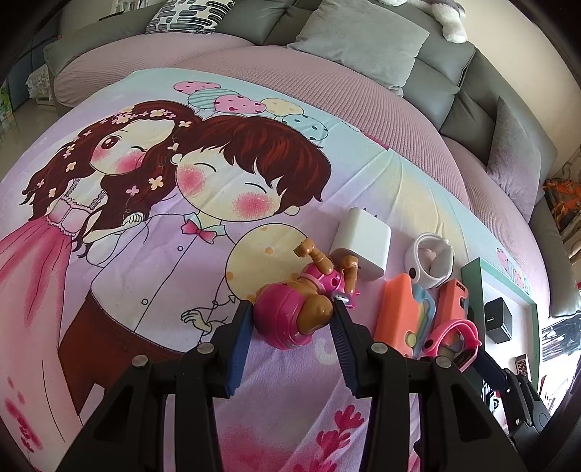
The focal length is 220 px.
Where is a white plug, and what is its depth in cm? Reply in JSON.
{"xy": [364, 236], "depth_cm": 15.6}
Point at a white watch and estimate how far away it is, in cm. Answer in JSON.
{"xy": [434, 274], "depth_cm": 18.1}
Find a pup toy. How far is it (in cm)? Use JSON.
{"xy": [291, 310], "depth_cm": 10.6}
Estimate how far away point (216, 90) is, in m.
0.23
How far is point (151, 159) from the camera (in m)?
0.15
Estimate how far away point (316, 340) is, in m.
0.14
